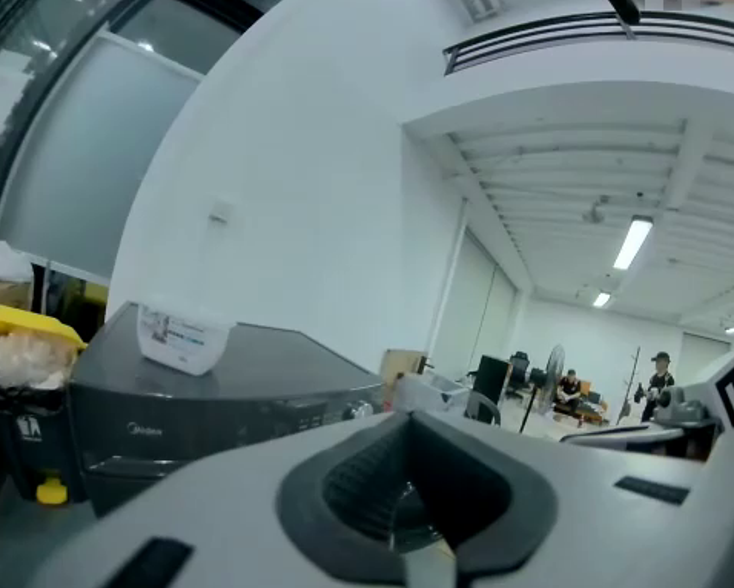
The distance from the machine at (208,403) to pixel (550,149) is 2.4 m.
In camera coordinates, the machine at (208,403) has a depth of 0.3 m.
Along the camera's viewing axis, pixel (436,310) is 2.2 m out.
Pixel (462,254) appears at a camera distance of 2.6 m.
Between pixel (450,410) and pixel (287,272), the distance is 1.5 m.
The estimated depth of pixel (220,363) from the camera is 0.4 m.
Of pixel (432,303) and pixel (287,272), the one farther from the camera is pixel (432,303).
